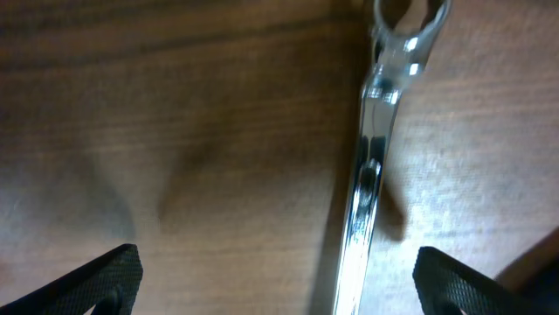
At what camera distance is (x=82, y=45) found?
84 millimetres

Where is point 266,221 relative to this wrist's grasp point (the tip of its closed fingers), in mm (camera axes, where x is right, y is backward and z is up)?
(-4, -12, 10)

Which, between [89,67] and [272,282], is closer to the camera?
[89,67]

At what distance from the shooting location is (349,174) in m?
0.099

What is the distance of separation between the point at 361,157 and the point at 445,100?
3.1 centimetres

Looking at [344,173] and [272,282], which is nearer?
[344,173]

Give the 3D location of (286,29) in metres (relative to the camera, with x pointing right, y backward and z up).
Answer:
(0.003, -0.081, 0.036)

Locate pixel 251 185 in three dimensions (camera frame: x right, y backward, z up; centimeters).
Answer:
(-0.9, -10.1, -1.0)

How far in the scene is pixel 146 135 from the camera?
3.71 inches

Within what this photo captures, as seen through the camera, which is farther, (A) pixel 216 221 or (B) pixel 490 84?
(A) pixel 216 221

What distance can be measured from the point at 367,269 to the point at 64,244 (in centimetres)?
12.3

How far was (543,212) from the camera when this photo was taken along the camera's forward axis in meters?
0.103

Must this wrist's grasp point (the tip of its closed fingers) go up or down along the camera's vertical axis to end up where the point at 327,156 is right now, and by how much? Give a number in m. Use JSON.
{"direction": "up", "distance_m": 0.035}

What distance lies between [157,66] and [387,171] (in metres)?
0.082

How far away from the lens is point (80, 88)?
0.291ft

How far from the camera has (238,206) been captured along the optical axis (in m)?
0.104

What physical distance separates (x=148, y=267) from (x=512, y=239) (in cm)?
14.5

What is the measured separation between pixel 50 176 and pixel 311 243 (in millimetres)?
99

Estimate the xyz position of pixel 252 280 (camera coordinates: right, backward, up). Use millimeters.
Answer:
(-10, -118, -52)

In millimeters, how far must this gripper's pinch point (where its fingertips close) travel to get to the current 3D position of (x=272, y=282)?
30

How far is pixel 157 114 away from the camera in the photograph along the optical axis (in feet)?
0.300

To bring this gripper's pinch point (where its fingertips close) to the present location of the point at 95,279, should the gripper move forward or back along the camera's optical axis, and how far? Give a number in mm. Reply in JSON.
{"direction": "back", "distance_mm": 23}

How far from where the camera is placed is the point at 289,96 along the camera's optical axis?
0.089m

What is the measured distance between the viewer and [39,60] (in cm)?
8.6

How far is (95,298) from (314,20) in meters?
0.095
